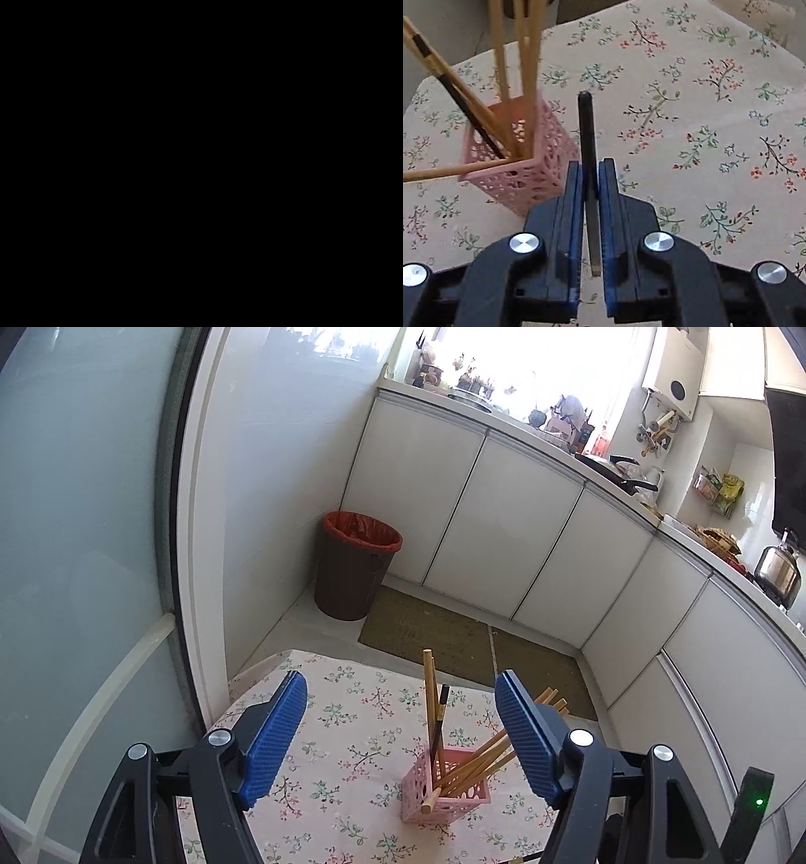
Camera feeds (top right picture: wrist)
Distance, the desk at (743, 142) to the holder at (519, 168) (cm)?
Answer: 20.3
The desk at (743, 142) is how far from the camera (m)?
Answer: 0.323
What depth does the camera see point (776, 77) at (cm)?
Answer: 34.3
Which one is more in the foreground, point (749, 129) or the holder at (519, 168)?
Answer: holder at (519, 168)
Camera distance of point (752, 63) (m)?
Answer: 0.359
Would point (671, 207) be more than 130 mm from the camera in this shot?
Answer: yep
